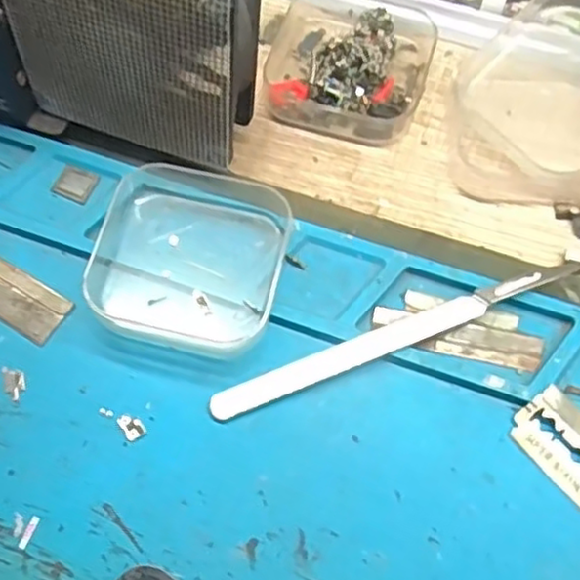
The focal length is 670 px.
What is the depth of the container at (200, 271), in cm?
23.6
